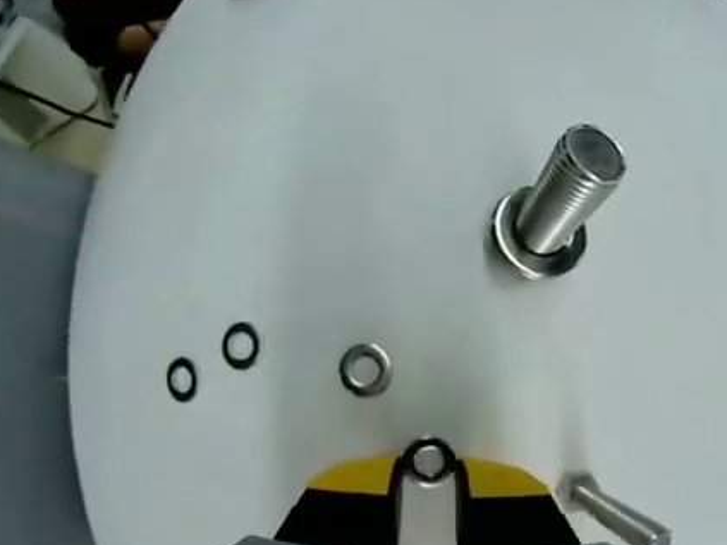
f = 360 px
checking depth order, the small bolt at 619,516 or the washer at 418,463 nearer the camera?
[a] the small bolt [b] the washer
a

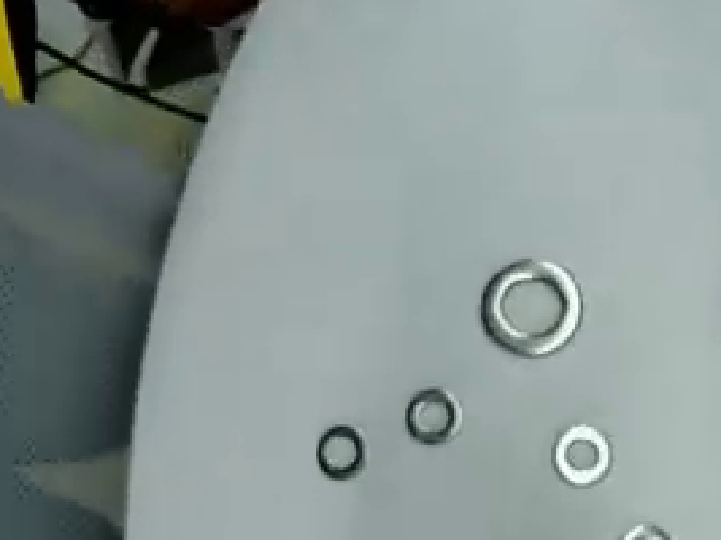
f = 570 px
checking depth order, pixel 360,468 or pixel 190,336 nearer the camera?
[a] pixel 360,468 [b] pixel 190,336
a

